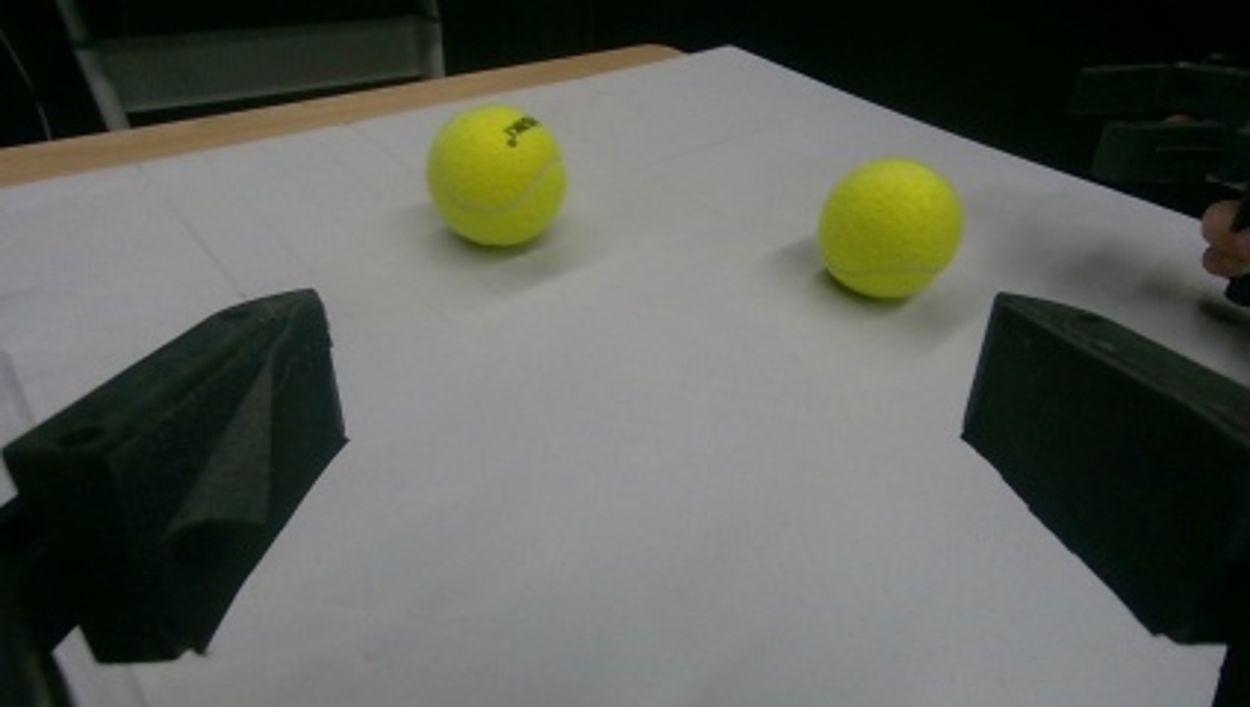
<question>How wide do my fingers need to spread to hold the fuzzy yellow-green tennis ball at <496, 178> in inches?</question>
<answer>About 2.5 inches, judging by the image.</answer>
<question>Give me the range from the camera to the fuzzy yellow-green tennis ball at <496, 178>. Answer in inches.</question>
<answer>Somewhere near 11.4 inches.</answer>
